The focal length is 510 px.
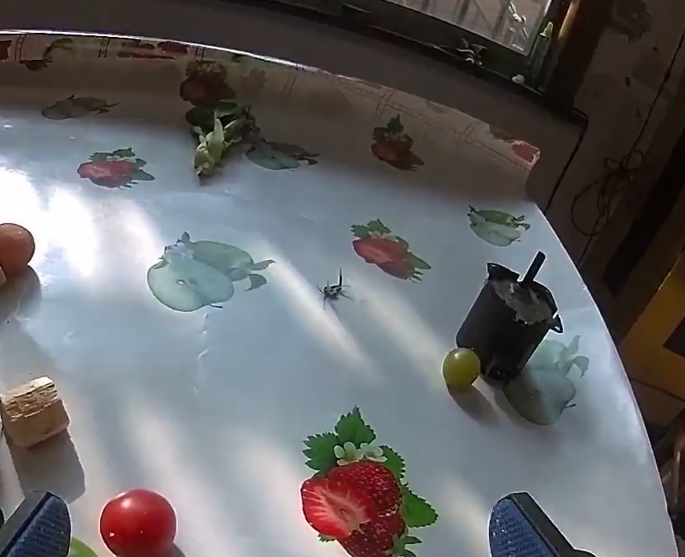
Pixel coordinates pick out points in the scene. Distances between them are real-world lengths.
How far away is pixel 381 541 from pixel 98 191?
357 mm

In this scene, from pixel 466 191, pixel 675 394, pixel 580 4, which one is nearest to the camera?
pixel 466 191

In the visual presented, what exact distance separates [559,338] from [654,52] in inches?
50.20

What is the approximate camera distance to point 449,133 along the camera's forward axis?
67.6 cm

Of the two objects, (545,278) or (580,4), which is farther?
(580,4)

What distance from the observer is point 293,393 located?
0.284 m

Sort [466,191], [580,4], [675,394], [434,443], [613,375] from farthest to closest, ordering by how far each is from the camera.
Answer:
[675,394] > [580,4] > [466,191] > [613,375] > [434,443]

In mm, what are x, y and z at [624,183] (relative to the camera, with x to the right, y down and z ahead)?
(855, -310, 1342)

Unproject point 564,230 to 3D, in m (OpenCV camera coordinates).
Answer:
(0.692, -0.164, 1.464)

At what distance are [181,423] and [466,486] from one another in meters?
0.164

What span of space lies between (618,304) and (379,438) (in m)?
1.312

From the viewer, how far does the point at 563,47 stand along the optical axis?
1191 millimetres

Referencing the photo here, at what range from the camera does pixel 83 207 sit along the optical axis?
0.371 m

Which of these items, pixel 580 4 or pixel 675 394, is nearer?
pixel 580 4

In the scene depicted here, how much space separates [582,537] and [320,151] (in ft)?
1.651

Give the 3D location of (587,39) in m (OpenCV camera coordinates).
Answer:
(0.686, -0.672, 1.166)

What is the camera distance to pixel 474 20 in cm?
138.5

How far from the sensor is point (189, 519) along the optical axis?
0.201 meters

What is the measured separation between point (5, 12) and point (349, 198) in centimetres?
148.2

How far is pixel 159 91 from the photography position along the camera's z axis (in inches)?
24.47

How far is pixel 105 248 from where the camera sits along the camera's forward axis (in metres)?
0.339

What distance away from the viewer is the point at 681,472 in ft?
3.036

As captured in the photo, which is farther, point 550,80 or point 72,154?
point 550,80
